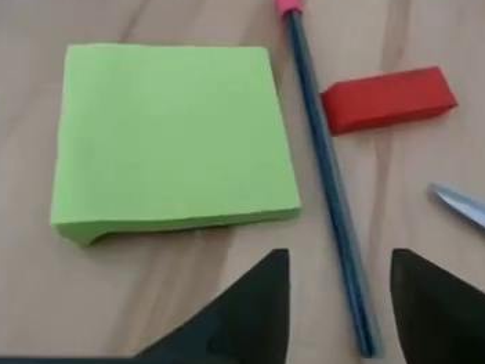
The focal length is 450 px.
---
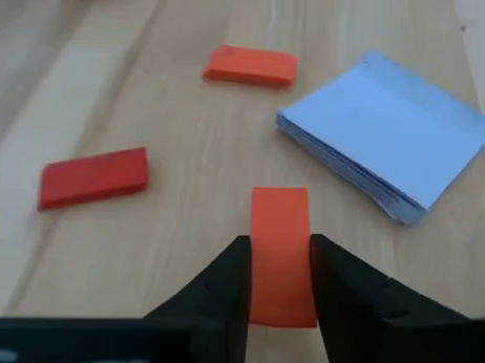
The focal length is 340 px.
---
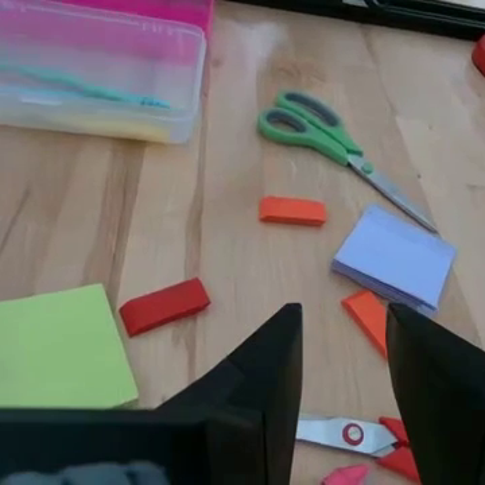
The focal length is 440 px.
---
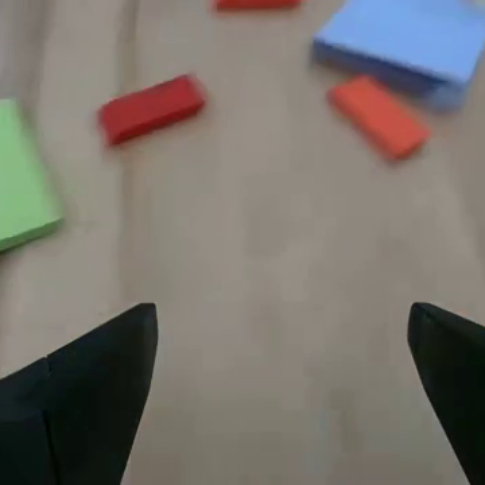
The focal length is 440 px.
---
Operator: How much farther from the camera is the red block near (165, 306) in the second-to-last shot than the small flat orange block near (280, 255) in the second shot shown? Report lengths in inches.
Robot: 6.0 inches.
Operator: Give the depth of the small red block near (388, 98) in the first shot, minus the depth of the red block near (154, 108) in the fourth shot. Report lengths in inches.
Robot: -1.2 inches.
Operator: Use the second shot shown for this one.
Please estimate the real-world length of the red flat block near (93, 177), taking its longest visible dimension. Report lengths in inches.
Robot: Around 1.9 inches.
